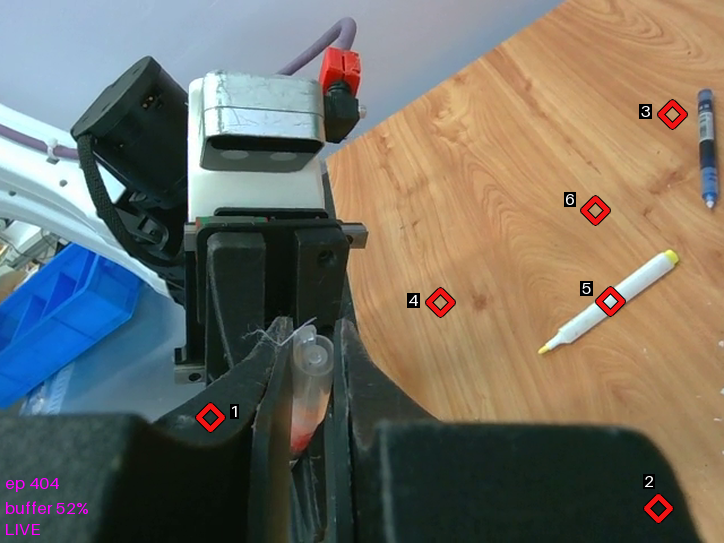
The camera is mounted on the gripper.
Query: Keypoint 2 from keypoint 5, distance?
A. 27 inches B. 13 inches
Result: B. 13 inches
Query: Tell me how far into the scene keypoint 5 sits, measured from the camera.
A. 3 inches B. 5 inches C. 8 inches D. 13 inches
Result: D. 13 inches
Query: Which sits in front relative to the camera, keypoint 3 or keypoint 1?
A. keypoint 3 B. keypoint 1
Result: B. keypoint 1
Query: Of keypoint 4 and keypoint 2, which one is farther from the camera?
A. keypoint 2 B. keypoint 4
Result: B. keypoint 4
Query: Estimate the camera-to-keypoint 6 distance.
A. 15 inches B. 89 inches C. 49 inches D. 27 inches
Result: A. 15 inches
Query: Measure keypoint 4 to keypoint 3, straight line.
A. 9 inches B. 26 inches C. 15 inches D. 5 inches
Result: A. 9 inches
